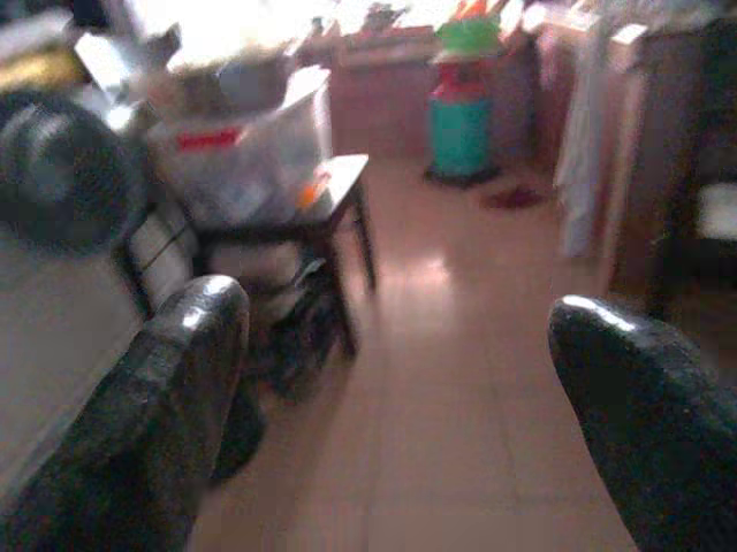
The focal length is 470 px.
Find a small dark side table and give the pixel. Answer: (302, 216)
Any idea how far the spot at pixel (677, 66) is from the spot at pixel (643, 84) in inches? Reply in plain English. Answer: A straight line from the spot at pixel (677, 66) to the spot at pixel (643, 84) would be 2.6 inches long.
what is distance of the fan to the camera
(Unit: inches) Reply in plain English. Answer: Seen from the camera, the fan lies at a depth of 26.4 inches.
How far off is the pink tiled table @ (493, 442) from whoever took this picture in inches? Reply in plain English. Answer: I can't tell, because I don't see any pink tiled table.
